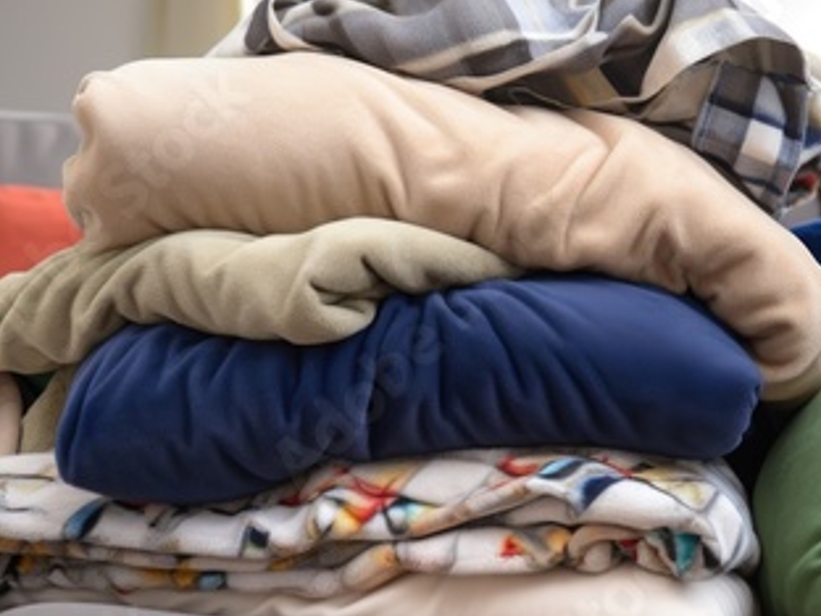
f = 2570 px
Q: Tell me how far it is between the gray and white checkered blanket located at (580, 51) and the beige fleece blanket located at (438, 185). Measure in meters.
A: 0.150 m
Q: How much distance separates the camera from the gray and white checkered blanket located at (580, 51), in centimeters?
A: 183.3 cm
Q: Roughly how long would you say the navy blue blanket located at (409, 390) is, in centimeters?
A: 46.2 cm
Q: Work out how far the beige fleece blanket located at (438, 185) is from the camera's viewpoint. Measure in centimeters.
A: 178.2 cm
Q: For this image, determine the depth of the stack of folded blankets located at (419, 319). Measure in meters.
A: 1.744 m
